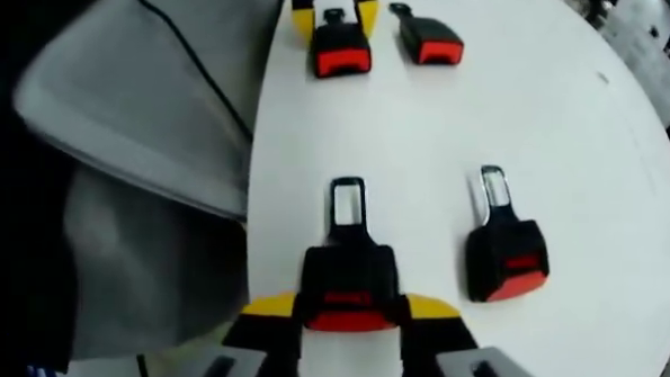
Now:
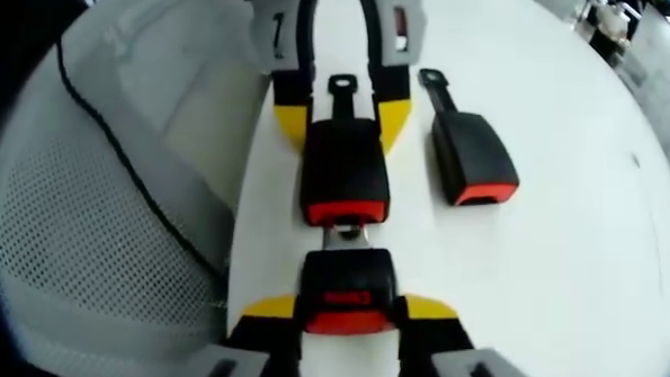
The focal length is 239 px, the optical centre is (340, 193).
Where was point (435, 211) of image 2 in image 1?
[406, 71]
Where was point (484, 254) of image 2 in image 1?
[450, 93]
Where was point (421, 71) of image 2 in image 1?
[391, 4]
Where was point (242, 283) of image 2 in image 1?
[267, 121]
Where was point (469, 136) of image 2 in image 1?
[422, 24]
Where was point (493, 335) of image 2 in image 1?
[475, 146]
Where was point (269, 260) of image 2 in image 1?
[288, 103]
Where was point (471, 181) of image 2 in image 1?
[425, 38]
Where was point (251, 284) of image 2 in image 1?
[274, 120]
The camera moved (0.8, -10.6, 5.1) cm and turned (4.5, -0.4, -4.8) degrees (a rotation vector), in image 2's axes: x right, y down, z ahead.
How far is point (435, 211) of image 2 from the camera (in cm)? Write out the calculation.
Same point in image 1: (406, 71)
Lens distortion: too large to triangulate
Depth by eye ≈ 15.1 cm
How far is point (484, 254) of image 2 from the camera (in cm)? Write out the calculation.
Same point in image 1: (450, 93)
Lens distortion: too large to triangulate
Depth by eye ≈ 13.5 cm
